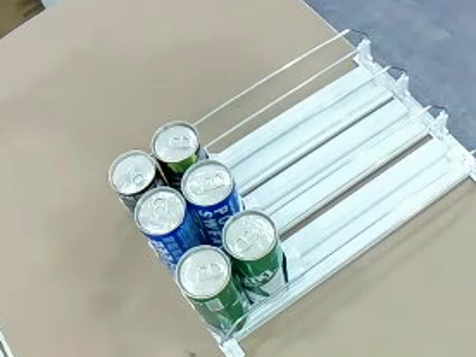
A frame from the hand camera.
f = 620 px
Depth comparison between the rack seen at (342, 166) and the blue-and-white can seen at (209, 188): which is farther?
The more distant is the rack.
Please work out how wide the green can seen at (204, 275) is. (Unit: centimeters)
About 4 centimeters, judging by the image.
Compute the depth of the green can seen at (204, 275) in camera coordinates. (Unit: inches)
I'd estimate 22 inches.
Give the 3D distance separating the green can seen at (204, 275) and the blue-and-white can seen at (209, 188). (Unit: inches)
It's about 3 inches.
